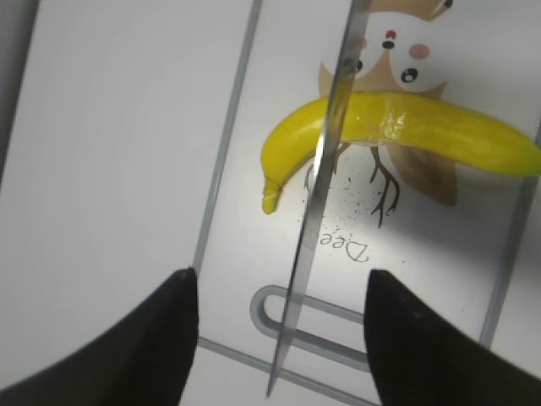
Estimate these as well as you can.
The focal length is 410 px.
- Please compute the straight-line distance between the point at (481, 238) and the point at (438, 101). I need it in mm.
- About 97 millimeters.
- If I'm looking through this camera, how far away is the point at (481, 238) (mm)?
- About 281 millimeters.
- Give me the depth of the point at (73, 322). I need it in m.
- About 0.389 meters.
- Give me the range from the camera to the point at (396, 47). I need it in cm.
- About 29.3 centimeters.
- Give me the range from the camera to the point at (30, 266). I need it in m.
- About 0.401 meters.
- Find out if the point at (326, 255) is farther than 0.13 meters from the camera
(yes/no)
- Yes.
